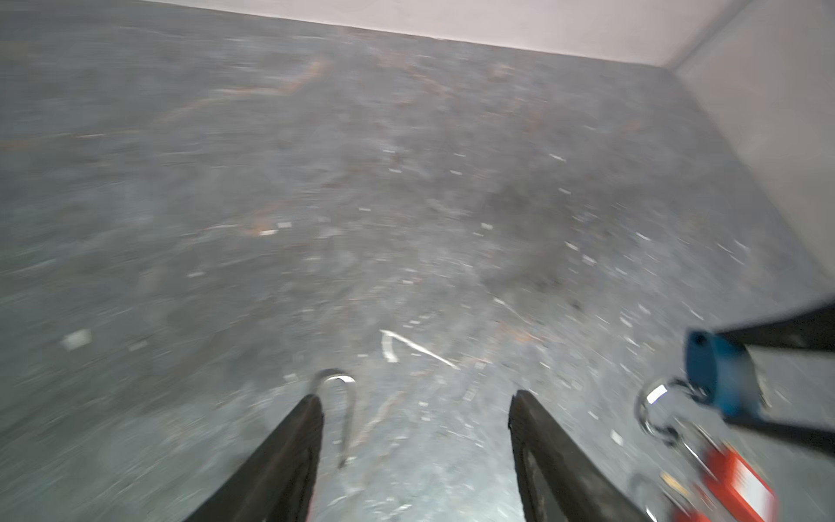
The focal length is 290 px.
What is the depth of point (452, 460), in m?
0.22
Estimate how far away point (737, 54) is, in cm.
59.4
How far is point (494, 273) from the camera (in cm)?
30.0
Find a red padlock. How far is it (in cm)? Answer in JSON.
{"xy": [735, 484], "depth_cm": 26.0}
